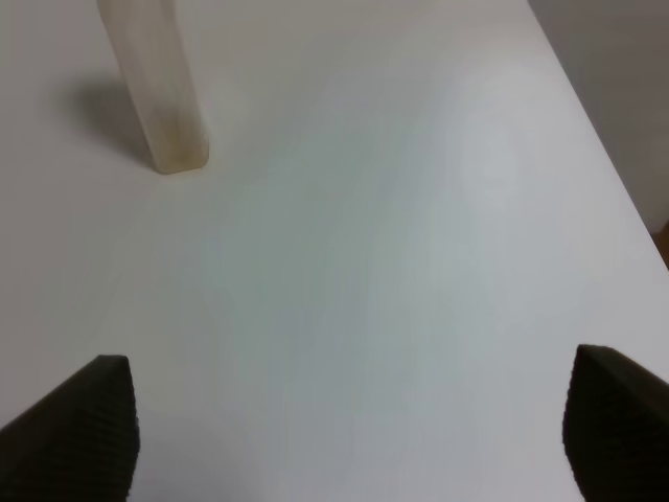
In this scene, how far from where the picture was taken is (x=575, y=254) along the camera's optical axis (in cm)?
39.9

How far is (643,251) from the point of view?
40.4 cm

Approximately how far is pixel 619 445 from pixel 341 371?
253mm

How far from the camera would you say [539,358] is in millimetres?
353

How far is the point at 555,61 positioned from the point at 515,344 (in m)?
0.28

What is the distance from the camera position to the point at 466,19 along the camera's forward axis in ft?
1.81

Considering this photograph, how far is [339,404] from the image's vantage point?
33.0cm

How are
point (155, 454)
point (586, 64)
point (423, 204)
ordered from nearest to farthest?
point (155, 454)
point (423, 204)
point (586, 64)

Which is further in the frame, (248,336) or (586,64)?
(586,64)

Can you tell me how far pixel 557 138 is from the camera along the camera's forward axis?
0.47 m

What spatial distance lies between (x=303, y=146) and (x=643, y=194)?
70.0cm

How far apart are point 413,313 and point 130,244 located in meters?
0.17

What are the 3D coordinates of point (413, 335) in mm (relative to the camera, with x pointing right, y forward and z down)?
(43, 358, 47)

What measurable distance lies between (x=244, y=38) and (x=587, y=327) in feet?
1.12

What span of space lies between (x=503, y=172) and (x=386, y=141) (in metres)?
0.08

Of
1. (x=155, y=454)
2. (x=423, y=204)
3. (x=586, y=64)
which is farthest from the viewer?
(x=586, y=64)

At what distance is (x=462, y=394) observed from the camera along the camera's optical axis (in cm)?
33.7

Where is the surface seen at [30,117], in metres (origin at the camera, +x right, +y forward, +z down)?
(-0.209, 0.440, -0.092)

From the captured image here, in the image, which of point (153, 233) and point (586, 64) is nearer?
point (153, 233)

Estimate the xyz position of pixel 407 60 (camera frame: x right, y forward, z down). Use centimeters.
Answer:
(5.6, 51.4, -15.4)

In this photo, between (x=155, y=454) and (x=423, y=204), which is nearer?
(x=155, y=454)

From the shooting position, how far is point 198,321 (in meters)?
0.35

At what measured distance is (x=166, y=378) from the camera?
13.06 inches
